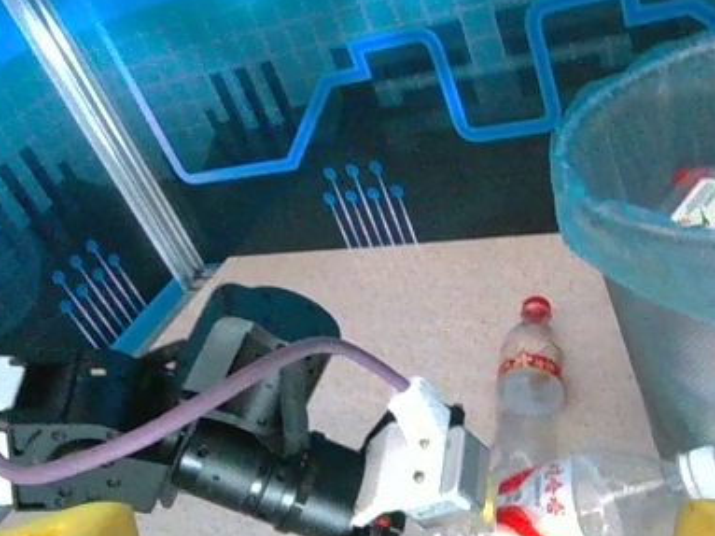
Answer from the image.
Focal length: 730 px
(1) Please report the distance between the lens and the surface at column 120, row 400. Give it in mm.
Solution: 387mm
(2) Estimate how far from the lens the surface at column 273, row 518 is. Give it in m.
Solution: 0.409m
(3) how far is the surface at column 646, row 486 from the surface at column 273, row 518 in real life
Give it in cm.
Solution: 20.6cm
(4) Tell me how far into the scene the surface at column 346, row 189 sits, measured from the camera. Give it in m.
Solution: 1.020m
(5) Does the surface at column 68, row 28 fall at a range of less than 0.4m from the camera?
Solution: Nope
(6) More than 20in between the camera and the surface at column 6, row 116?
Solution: Yep
